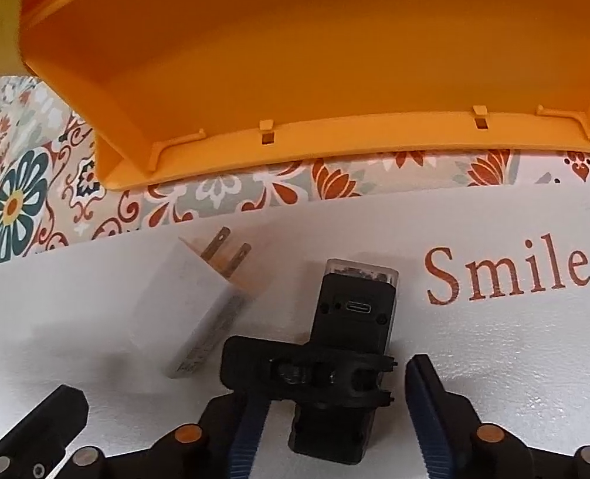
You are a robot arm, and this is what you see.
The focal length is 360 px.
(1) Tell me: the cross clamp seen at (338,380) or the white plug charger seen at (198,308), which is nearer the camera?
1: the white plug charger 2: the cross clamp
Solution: 2
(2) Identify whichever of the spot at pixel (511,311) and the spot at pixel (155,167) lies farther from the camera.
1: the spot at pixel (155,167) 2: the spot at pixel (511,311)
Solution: 1
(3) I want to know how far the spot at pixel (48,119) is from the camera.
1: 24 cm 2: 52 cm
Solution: 1
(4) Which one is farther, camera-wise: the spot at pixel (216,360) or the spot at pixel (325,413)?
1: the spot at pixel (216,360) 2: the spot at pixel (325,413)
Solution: 1
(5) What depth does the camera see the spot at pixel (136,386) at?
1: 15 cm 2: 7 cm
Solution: 1
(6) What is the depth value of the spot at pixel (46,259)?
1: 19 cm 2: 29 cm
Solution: 1
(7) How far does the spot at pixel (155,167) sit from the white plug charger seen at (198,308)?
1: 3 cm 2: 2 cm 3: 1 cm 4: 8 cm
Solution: 4
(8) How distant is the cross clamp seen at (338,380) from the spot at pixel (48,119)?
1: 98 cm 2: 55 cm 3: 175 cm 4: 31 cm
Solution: 4
